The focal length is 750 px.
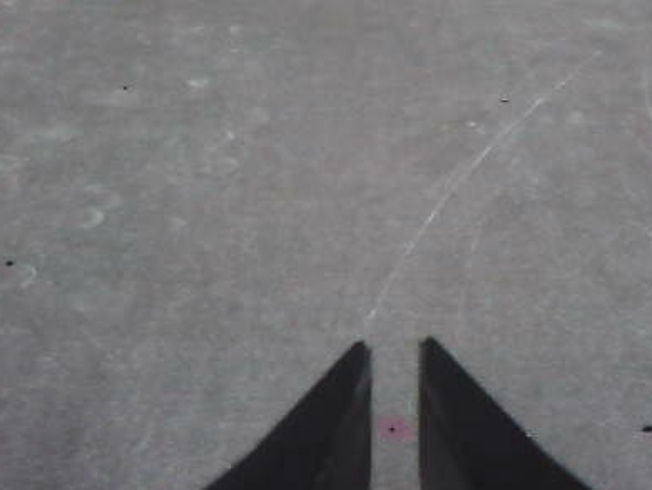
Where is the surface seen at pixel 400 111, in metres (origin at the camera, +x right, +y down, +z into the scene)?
(0.043, -0.078, 0.434)

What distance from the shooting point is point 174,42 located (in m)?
0.491

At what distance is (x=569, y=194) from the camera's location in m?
0.374

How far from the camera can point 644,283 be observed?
32.3 centimetres

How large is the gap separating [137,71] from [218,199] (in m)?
0.144

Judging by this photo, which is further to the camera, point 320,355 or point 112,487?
point 320,355

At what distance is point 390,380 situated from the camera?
276mm

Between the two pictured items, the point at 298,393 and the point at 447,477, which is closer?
the point at 447,477

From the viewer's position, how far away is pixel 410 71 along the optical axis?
0.477 m

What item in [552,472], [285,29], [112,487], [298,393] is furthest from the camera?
[285,29]

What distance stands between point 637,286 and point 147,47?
331 millimetres

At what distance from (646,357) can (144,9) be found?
1.337 ft

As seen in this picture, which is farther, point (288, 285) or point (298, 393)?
point (288, 285)

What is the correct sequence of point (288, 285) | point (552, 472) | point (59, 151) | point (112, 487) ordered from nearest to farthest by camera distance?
1. point (552, 472)
2. point (112, 487)
3. point (288, 285)
4. point (59, 151)

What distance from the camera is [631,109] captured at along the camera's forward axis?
45.1 cm

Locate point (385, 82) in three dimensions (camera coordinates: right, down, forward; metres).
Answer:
(0.037, -0.101, 0.463)

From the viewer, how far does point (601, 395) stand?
27.4 centimetres

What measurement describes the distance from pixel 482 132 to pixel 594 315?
14.7 cm

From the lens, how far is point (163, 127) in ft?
1.338

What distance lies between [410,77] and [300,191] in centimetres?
14.8

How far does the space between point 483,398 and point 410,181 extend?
282 millimetres

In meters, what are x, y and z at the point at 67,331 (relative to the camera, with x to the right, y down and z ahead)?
(-0.094, 0.031, 0.290)

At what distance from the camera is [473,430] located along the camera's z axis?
92mm
